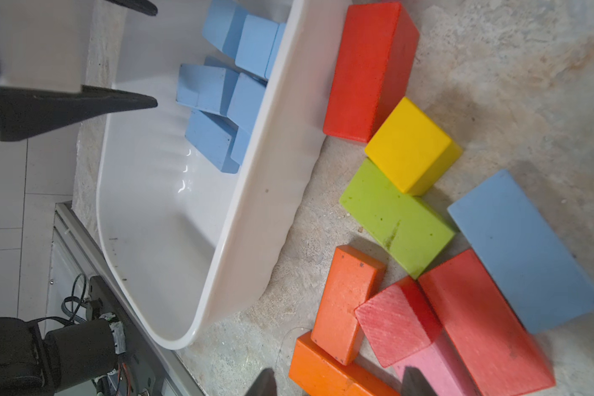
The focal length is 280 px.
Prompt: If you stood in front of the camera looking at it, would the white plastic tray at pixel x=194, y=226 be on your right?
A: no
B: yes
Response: B

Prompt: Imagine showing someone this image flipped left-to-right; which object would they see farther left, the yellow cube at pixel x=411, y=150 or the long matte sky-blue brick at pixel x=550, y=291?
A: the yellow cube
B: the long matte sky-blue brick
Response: B

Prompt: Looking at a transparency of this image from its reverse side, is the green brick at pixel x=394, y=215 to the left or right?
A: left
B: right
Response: A

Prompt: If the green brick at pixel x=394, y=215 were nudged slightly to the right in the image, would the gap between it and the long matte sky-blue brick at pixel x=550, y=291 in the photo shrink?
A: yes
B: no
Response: A

